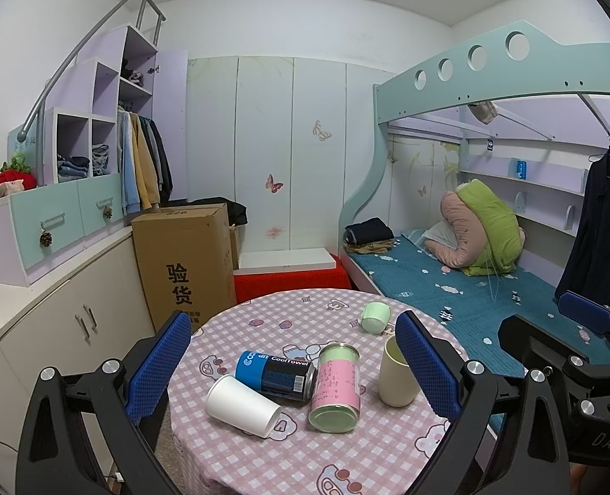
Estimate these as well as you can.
Give me the depth of the white paper cup at column 243, row 406. (Unit: centimetres) Reply in plain English.
=> 27.9 centimeters or so.
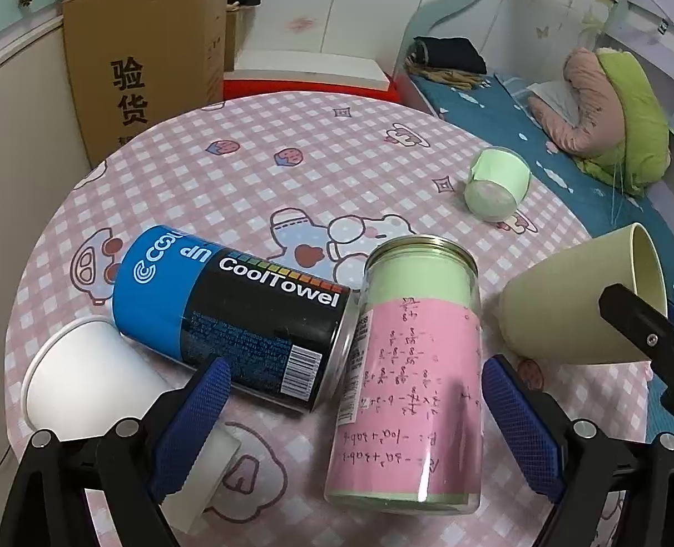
Give me the depth of the tall jar at column 411, row 384. (Unit: centimetres) Reply in plain English.
=> 12.7 centimeters or so.
